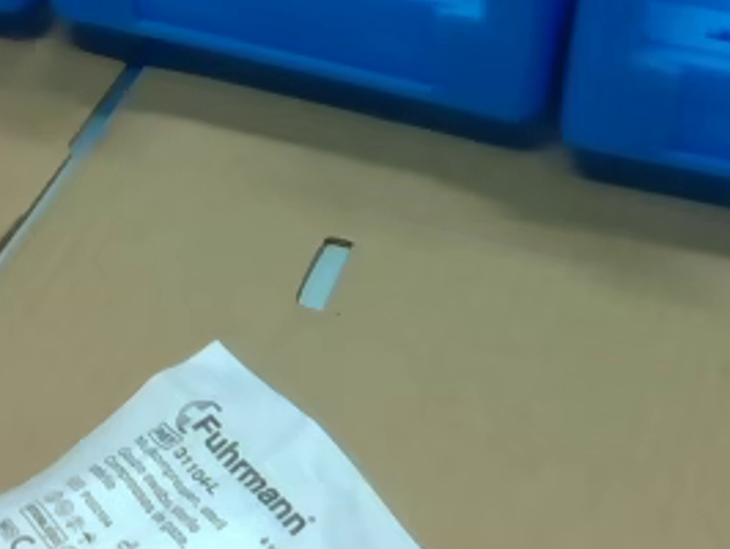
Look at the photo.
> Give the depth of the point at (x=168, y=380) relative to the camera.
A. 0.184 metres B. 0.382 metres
B
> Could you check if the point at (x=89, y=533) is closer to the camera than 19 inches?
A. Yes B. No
A
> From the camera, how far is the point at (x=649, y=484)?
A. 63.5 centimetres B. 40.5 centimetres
B
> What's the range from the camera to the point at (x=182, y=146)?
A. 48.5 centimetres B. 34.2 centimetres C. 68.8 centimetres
A
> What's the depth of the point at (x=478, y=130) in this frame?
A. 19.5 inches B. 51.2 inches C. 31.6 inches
A
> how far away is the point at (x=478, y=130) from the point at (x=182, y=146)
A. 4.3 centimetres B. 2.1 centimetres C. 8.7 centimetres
C
